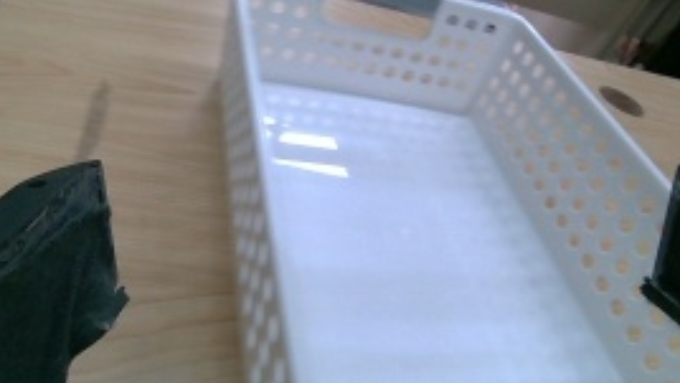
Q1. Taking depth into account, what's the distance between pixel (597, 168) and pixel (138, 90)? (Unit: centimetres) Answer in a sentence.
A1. Taking depth into account, pixel (597, 168) and pixel (138, 90) are 26.9 cm apart.

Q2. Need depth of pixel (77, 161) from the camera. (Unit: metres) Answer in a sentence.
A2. Pixel (77, 161) has a depth from the camera of 0.270 m.

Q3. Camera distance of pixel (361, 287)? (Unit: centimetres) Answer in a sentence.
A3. From where the picture was taken, pixel (361, 287) is about 27.0 cm away.

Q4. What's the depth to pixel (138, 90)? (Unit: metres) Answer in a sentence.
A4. Along the camera's viewing axis, pixel (138, 90) is 0.324 m out.

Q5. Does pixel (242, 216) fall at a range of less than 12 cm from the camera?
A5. no

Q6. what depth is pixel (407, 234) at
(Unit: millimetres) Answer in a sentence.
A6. From the lens, pixel (407, 234) is about 309 mm away.

